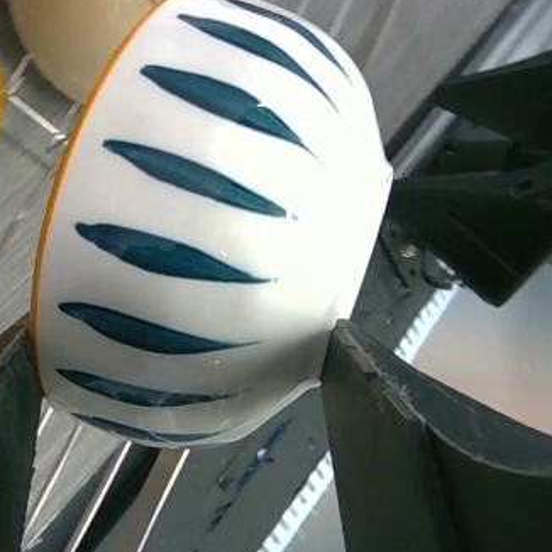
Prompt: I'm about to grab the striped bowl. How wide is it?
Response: 2.4 in

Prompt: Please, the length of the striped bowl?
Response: 3.6 in

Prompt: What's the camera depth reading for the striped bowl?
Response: 4.4 in

